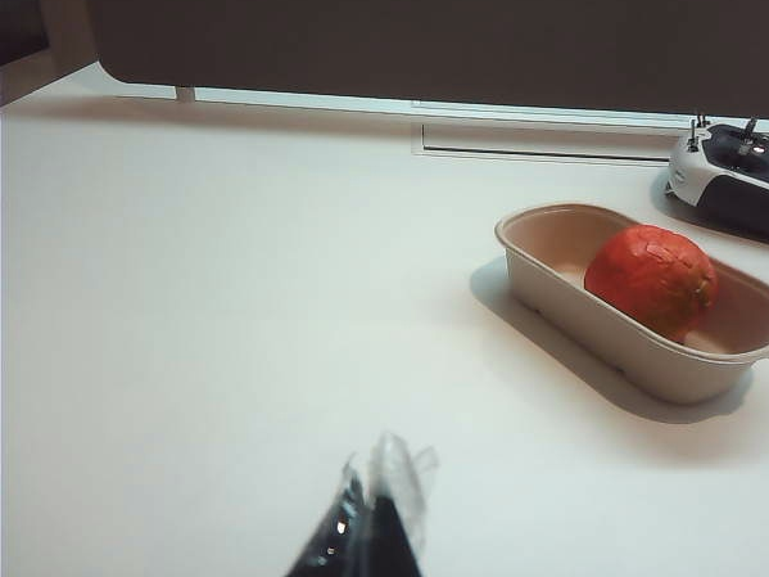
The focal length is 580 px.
Q1. Looking at the gripper, is the lunchbox at (552, 242) off to its left or its right?
A1. right

Q2. How far ahead, along the approach direction, is the lunchbox at (552, 242) from the gripper fingers? I need it in millimeters. Leave out the unit.
A2. 338

